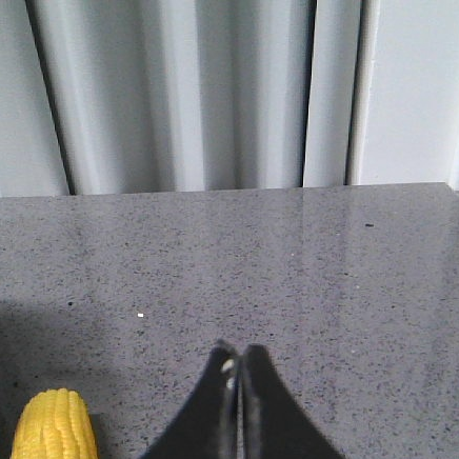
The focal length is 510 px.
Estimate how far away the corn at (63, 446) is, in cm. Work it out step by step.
Actual size ≈ 4.3 cm
Opposite edges: (13, 446), (95, 446)
Size in pixels = 95 − 13 = 82 px
Distance = focal length × actual size ÷ size in pixels = 510 × 4.3 ÷ 82 = 26.7 cm
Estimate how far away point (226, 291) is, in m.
0.465
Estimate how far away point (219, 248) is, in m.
0.530
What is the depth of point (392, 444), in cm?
31.9
